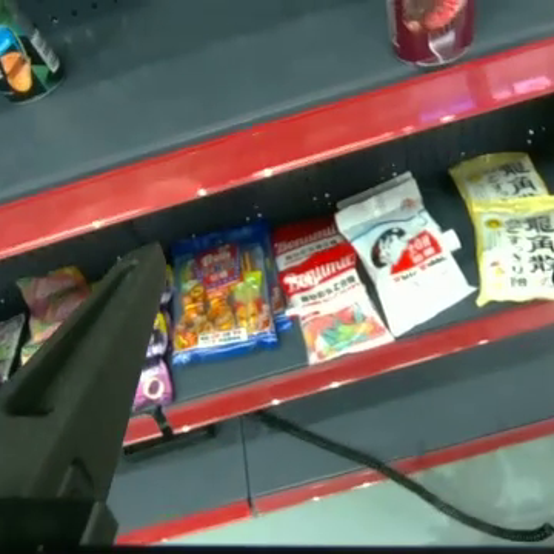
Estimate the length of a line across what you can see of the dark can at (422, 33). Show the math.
Physical size ≈ 6.0 cm
Opposite edges: (391, 33), (473, 33)
Size in pixels = 473 - 391 = 82 px
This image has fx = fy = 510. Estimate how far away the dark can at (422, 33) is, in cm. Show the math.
Depth = focal length * physical size / size in pixels = 510 * 6.0 / 82 = 37.3 cm
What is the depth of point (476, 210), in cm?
80.2
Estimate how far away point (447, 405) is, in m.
1.057
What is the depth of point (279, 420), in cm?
109.3
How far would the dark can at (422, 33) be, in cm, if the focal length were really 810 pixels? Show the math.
Depth = focal length * physical size / size in pixels = 810 * 6.0 / 82 = 59.3 cm
